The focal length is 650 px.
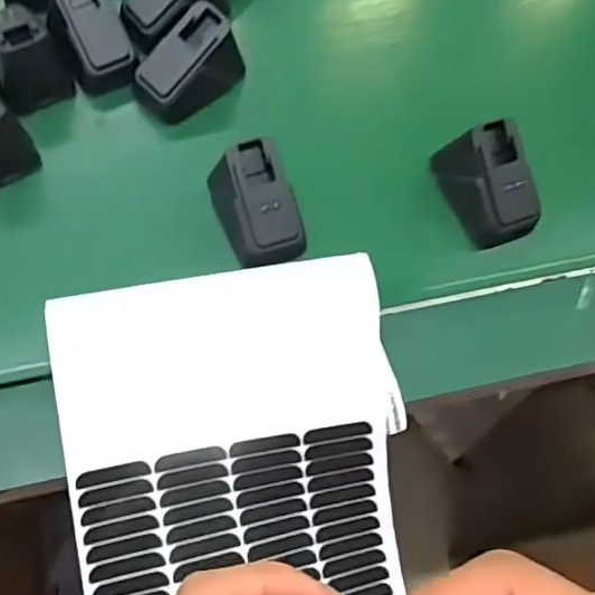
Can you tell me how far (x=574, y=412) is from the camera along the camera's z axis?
3.693ft

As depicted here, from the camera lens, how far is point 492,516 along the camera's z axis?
3.451 ft

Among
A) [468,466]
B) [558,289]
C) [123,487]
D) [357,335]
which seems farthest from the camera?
[468,466]

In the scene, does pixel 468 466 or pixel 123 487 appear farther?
pixel 468 466

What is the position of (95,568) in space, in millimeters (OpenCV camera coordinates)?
(-98, 131, 296)

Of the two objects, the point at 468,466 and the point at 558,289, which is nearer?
the point at 558,289

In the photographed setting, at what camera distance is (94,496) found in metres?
0.303

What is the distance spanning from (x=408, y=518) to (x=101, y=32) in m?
0.890

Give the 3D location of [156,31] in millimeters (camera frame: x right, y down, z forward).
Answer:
(-92, -169, 412)

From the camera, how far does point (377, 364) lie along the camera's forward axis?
35.0cm

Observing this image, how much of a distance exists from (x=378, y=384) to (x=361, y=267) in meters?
0.064

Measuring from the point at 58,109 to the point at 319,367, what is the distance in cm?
24.8

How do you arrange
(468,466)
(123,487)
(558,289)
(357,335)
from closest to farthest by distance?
(123,487)
(357,335)
(558,289)
(468,466)

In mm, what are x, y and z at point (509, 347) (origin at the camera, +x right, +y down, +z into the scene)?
(132, 33, 429)

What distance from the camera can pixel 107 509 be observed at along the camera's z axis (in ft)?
1.000

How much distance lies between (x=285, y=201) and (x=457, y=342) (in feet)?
0.550

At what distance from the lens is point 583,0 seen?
1.138 m

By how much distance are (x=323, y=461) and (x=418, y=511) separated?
0.774 m

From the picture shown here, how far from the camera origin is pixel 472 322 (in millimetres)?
446

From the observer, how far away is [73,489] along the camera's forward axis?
0.980ft

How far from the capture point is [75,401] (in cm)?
30.4

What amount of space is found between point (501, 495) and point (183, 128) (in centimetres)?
87.1
